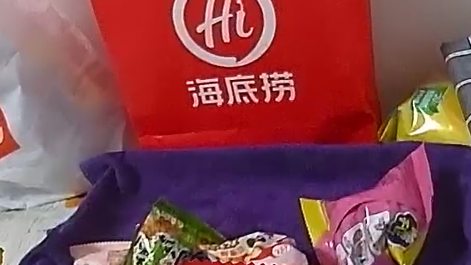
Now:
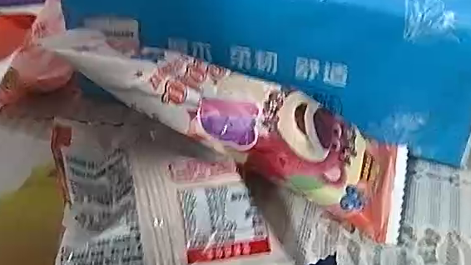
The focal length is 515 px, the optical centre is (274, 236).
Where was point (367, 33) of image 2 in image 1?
out of view
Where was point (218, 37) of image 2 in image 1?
out of view
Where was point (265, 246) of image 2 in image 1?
out of view
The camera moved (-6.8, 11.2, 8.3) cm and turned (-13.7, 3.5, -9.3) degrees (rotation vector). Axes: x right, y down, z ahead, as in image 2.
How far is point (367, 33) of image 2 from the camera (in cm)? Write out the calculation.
In image 1: out of view, so can't triangulate
Depth: about 14.6 cm
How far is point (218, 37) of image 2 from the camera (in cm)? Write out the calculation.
In image 1: out of view, so can't triangulate
Depth: about 16.1 cm
